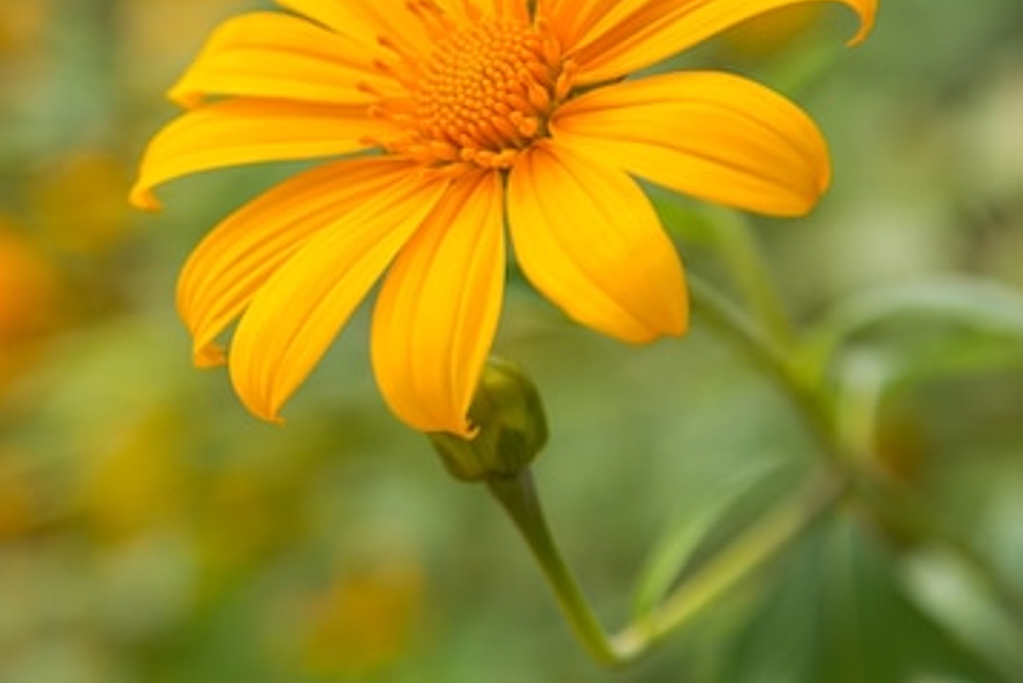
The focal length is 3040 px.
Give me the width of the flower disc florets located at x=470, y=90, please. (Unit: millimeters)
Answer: 25 millimeters.
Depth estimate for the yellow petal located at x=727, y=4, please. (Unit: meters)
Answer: 0.342 meters.
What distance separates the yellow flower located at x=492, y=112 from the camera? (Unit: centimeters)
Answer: 36.3 centimeters.
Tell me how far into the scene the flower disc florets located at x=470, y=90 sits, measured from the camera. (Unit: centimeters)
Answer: 36.4 centimeters.
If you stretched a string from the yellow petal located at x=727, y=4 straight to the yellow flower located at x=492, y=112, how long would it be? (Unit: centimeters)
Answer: 3.4 centimeters.
